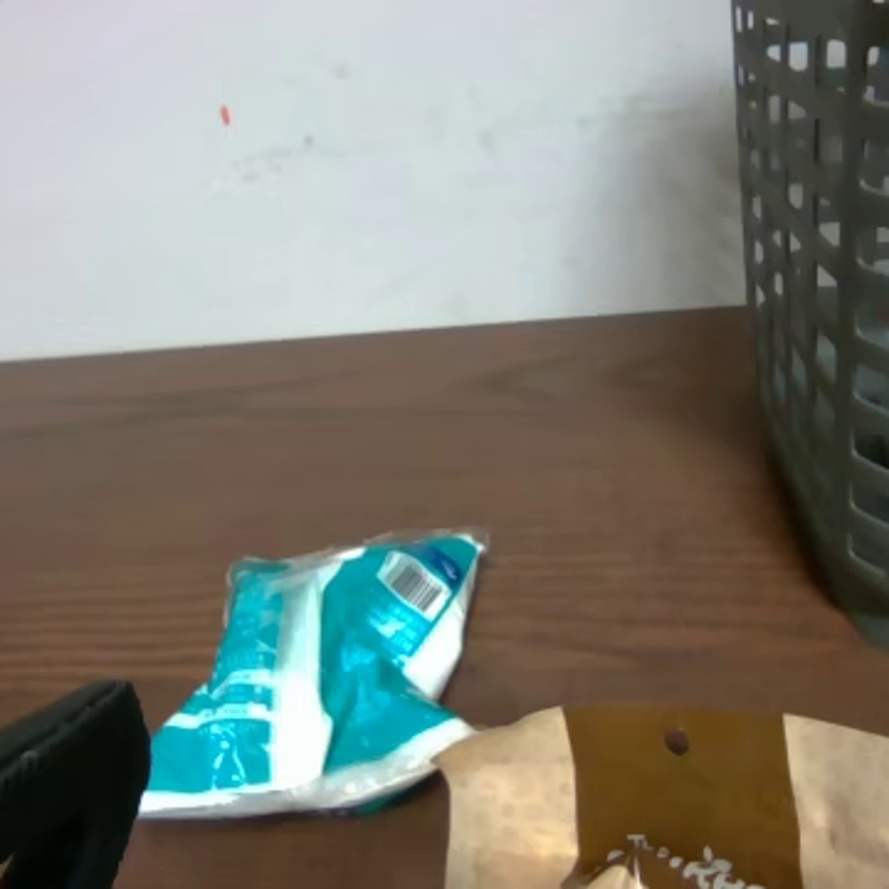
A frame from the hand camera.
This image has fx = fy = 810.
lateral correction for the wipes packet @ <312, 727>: Left.
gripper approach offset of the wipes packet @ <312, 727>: 12.2 centimetres.
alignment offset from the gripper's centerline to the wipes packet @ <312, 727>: 6.8 centimetres left; 12.4 centimetres down.
